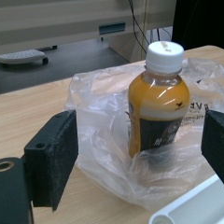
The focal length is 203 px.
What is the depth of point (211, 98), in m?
0.338
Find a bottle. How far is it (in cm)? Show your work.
Pixel: (158, 103)
Opposite edges: (128, 99), (190, 99)
Apparent size = 190 − 128 = 62 px
Actual size ≈ 5.5 cm
Distance from the camera = focal length × actual size / apparent size = 203 × 5.5 / 62 = 18.0 cm
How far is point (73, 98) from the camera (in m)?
0.234
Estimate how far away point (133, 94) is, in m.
0.183
